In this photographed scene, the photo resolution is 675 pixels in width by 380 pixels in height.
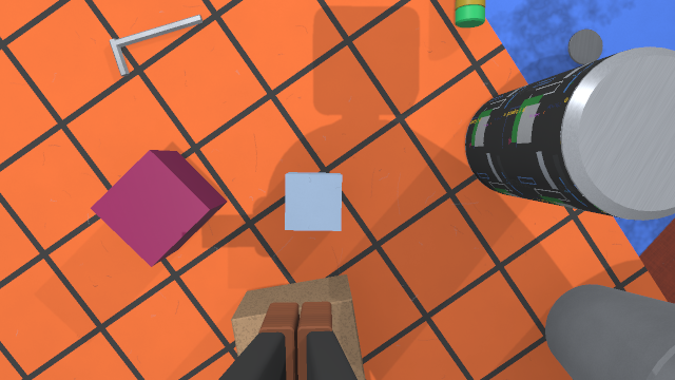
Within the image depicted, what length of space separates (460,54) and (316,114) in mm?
99

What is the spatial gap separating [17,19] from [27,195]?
10.8cm

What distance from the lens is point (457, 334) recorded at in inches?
11.61

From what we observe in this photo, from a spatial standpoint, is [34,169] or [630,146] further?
[34,169]

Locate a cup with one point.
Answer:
[612,335]

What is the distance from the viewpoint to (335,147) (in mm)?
283

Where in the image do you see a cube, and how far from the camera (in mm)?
(158, 205), 237 mm

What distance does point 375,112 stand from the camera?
28.2 centimetres

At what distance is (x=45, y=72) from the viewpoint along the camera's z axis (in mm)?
273

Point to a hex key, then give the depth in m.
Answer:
(146, 36), 0.270 m

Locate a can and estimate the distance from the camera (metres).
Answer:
[585, 137], 0.164 metres

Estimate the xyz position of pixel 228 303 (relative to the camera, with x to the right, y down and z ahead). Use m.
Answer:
(-0.071, 0.074, 0.288)

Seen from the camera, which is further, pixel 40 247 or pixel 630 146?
pixel 40 247

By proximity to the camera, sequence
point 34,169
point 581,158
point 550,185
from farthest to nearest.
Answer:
point 34,169
point 550,185
point 581,158

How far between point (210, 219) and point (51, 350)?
0.134 meters

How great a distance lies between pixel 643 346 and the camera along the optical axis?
0.204 meters

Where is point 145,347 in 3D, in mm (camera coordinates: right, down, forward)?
(-125, 103, 288)

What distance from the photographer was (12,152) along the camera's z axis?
0.905 feet

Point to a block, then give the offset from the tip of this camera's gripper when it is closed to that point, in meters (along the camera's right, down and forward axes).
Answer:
(313,202), offset (-0.001, -0.044, 0.098)

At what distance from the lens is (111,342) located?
28.7 centimetres

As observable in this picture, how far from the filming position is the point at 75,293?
0.931 feet

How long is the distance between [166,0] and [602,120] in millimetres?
248

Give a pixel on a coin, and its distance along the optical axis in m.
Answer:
(585,46), 0.282 m
